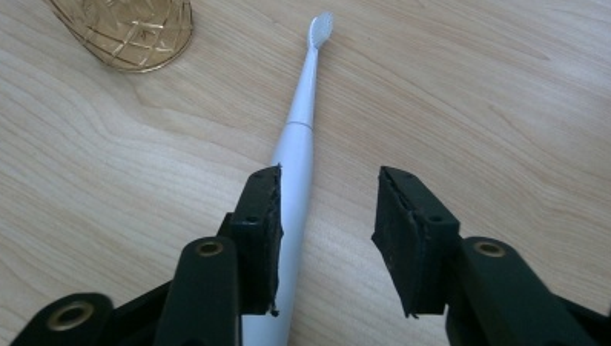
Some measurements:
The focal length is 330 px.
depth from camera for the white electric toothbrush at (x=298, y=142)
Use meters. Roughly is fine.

0.18 m.

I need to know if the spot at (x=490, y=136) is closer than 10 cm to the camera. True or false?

False.

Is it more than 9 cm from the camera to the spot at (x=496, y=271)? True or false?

False.

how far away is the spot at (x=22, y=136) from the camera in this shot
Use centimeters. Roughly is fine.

19 cm.

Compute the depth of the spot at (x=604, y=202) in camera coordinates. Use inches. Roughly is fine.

8 in.

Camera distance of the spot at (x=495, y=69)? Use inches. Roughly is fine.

9 in.

